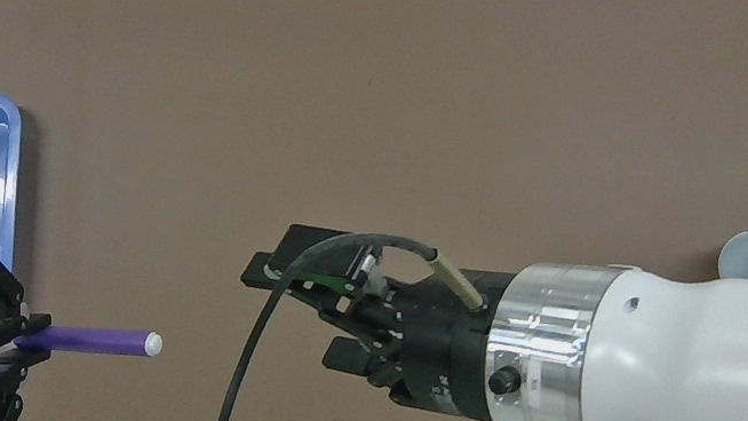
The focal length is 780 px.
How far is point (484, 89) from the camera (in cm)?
90.9
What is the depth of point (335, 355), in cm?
52.3
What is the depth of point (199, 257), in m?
0.879
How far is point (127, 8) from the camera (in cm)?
92.3
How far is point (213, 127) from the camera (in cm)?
89.5
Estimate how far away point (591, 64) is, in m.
0.920
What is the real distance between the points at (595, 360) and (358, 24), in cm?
67.4
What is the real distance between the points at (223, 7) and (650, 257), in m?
0.572
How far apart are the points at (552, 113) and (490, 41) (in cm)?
11.5
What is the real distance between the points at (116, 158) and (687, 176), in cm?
65.3
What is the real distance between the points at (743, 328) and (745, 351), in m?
0.010
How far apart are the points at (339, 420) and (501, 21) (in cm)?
49.7
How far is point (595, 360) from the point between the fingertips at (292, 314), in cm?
22.7
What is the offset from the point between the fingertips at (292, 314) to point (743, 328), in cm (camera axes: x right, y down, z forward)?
19.1, -1.7, -20.6
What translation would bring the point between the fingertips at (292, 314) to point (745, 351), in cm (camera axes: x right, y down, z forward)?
18.9, -0.9, -21.1
